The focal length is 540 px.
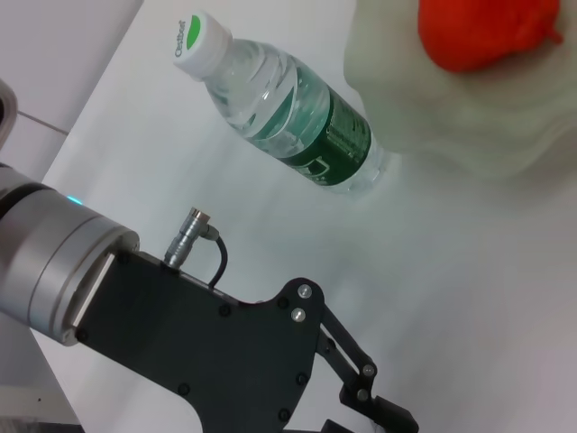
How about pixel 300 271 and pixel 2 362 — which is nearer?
pixel 300 271

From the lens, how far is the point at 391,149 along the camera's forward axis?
341mm

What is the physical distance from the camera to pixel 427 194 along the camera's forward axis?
0.376 metres

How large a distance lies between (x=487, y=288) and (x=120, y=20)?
0.592m

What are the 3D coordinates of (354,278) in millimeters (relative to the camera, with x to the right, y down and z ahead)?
(43, 43, 390)

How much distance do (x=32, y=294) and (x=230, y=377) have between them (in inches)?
3.29

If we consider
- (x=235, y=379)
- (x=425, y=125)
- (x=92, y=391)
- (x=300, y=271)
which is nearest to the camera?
(x=235, y=379)

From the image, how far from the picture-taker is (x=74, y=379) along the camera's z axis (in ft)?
1.810

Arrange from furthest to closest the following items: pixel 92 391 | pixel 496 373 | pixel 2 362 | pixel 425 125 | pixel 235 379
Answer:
pixel 2 362 > pixel 92 391 > pixel 425 125 > pixel 496 373 > pixel 235 379

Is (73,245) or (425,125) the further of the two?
(425,125)

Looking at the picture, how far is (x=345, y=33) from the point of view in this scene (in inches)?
18.63

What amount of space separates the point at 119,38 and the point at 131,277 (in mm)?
582

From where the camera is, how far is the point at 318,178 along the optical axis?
380 mm

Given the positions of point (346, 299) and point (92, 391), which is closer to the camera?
point (346, 299)

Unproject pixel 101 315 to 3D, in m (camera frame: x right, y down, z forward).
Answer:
(-0.078, 0.040, 0.223)

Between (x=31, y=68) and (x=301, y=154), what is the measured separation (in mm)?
483

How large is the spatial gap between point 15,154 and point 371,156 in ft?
1.729

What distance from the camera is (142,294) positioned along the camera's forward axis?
0.224 m

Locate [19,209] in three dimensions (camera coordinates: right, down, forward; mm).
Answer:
(-111, -3, 222)

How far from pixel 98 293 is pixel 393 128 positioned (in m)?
0.209

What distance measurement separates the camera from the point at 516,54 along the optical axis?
363mm

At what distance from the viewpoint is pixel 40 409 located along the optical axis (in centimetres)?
150.8

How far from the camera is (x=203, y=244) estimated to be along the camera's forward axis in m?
0.501
